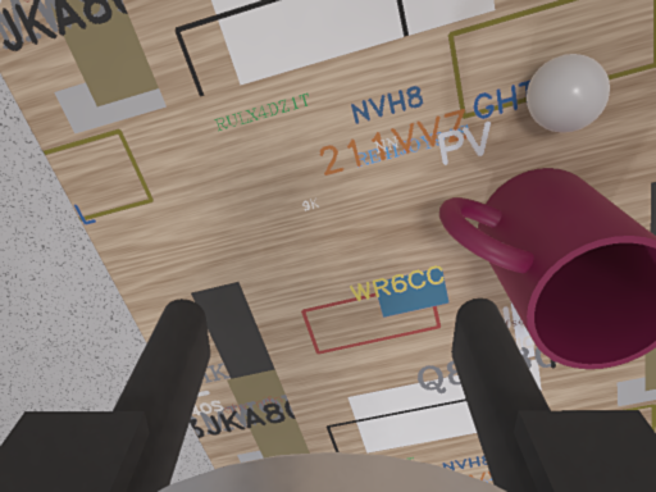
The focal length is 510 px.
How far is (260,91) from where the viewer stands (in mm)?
258

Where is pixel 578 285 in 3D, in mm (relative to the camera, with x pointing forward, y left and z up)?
(275, -135, -21)

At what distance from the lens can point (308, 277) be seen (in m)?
0.306

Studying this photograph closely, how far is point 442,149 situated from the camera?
269 millimetres

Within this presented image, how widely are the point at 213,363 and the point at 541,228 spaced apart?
220 millimetres

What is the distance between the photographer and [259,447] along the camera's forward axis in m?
0.371

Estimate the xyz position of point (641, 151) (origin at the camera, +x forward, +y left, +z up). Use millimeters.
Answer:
(268, -165, 50)

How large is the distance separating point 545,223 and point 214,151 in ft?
0.552

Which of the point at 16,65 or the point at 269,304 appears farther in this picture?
the point at 269,304

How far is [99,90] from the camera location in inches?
10.18

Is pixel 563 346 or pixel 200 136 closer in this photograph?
pixel 563 346

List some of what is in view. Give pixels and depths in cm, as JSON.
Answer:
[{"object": "ball", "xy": [568, 92], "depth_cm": 22.3}, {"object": "mug", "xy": [587, 290], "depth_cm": 26.9}]

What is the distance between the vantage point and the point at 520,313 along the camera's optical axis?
22.5 cm

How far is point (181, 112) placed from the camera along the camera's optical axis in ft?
0.862

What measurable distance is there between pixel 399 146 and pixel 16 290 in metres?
1.091

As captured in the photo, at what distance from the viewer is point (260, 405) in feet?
1.156

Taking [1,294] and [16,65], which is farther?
[1,294]

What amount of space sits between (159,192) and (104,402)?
1123mm
